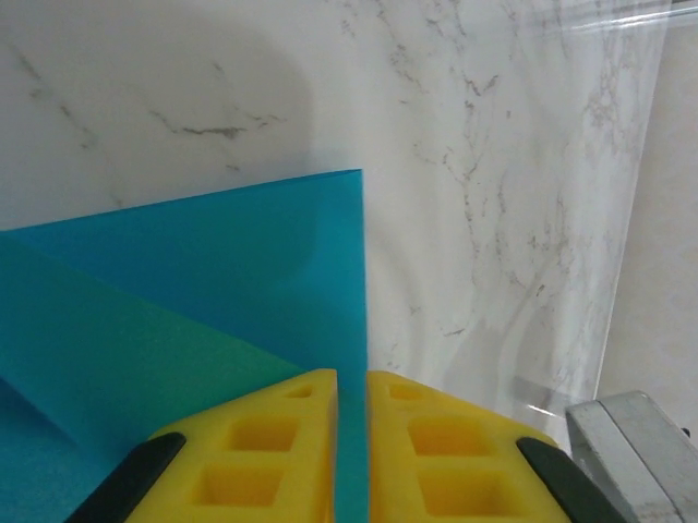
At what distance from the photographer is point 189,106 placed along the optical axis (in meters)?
0.071

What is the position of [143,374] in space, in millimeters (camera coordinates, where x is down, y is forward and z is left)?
(18, 67, 32)

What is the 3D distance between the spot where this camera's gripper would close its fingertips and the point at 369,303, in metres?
0.031

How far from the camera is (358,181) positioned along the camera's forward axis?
0.102m

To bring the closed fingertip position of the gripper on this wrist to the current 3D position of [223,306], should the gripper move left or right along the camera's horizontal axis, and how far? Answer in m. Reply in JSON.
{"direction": "left", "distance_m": 0.024}

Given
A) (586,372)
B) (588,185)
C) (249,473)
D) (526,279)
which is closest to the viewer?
(249,473)

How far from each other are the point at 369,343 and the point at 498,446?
0.214 ft

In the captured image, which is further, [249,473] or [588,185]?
[588,185]

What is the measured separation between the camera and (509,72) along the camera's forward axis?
0.174m

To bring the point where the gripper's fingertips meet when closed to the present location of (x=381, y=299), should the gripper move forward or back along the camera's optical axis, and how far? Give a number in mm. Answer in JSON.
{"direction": "forward", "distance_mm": 30}

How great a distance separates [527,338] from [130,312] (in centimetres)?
24.5

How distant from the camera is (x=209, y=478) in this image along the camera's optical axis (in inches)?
2.27

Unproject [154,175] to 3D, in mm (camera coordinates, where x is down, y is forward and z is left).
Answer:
(-13, 68, 31)

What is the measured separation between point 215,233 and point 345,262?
1.41 inches

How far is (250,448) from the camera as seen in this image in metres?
0.072

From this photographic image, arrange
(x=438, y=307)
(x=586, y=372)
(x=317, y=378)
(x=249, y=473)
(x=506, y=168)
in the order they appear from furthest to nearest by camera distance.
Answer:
(x=586, y=372), (x=506, y=168), (x=438, y=307), (x=317, y=378), (x=249, y=473)

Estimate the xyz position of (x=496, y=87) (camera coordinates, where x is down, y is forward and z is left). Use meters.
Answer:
(-0.067, 0.166, -0.058)

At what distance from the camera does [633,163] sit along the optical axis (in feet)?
1.724

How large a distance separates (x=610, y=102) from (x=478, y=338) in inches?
10.83

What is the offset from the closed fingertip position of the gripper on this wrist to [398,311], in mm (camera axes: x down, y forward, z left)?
(-14, 39, -15)

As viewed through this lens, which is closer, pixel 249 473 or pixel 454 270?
pixel 249 473

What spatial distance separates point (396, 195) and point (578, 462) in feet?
0.333

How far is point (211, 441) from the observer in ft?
0.203

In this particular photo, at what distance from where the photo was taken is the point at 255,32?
7.8cm

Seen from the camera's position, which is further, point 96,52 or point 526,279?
point 526,279

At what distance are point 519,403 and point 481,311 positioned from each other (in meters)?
0.115

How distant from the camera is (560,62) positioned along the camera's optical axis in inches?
8.87
